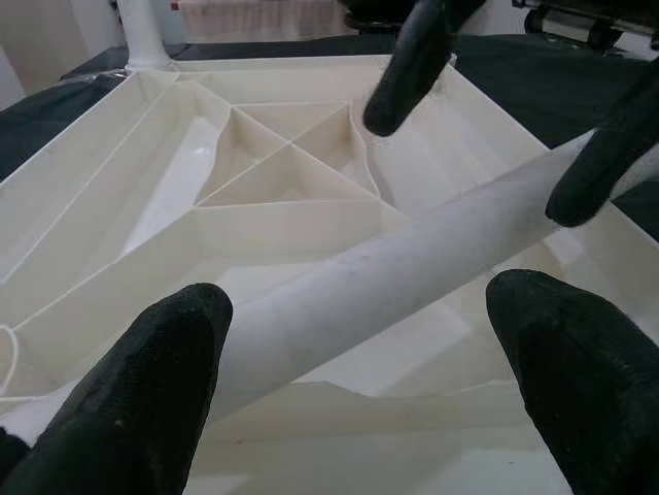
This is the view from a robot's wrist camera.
Q: Using depth, how far is the surface at <167, 204> from the surface at <178, 233>?
A: about 3.1 inches
Q: Using depth, how far is the surface at <241, 375> from the surface at <365, 221>?
A: about 5.4 inches
Q: Using depth, how far is the surface at <3, 234> from the surface at <191, 263>?
A: about 3.4 inches
Q: Give me the range from the camera to the surface at <3, 234>.
A: about 7.9 inches
Q: distance from camera to the surface at <167, 204>?
A: about 11.1 inches
